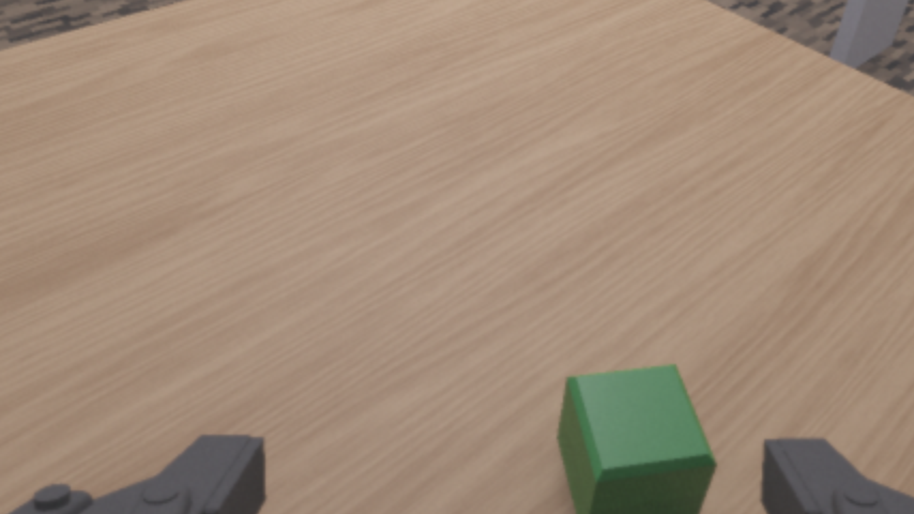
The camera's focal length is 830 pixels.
How far are the tips of the gripper jaws from the block in meters? No need to be exact. Digits only.
0.02
How far does the TCP still need to travel forward to reach the level of point 296,114 in meters? No need to be exact. Digits only.
0.13
What planar move lines the claw up with point 296,114, no forward motion in meters? No need to be exact.
left 0.07 and up 0.05
Estimate how far from the lens point 707,95 is. Use meters. No need to be exact. Digits only.
0.30
Along the approach direction, how far is point 65,202 past the fingertips in meters? No need to be exact. Digits only.
0.09
In the photo, does point 707,95 appear to the left of the hand? (yes/no)
no
